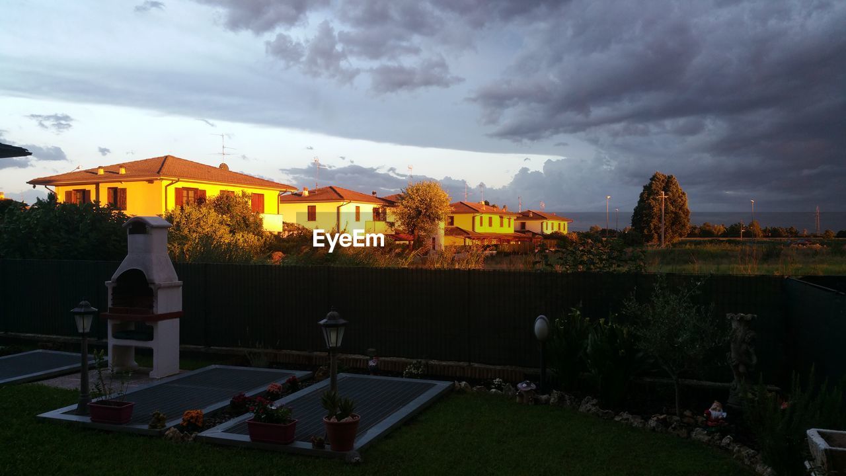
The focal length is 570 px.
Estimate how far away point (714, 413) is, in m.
6.930
